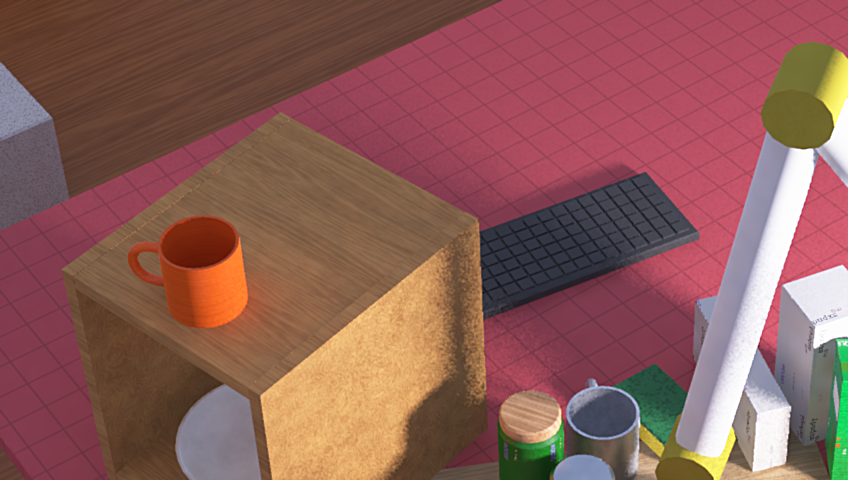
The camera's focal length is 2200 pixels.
Determine the distance from the keyboard near (578, 242) to the jar near (529, 436).
[a] 0.22 meters [b] 0.45 meters
Answer:
[b] 0.45 meters
how far away is the box near (810, 347) from the camera in this shot
[a] 1.14 meters [b] 4.66 meters [c] 0.57 meters [d] 2.31 meters
Answer:
[d] 2.31 meters
Check whether the distance from the camera to the keyboard near (578, 242) is below 4 meters.
[a] Yes [b] No
Answer:
[a] Yes
Work out how far the mug near (605, 428) is from the camera's viewpoint.
[a] 8.58 meters [b] 4.55 meters [c] 2.41 meters [d] 1.28 meters
Answer:
[c] 2.41 meters
In this picture, how far from the camera is the surface at (764, 213)?
[a] 0.98 meters [b] 3.99 meters [c] 1.98 meters [d] 0.49 meters
Answer:
[c] 1.98 meters
distance from camera to the jar near (529, 436)?
[a] 8.23 meters [b] 2.24 meters [c] 4.29 meters [d] 1.17 meters
Answer:
[b] 2.24 meters
Which of the surface at (102, 4) and the surface at (495, 324) is at the front, depth-wise?
[a] the surface at (102, 4) [b] the surface at (495, 324)
Answer:
[b] the surface at (495, 324)
Report the point-to-point distance between the box near (810, 347) and the mug near (605, 428).
[a] 0.45 meters [b] 0.25 meters
Answer:
[b] 0.25 meters
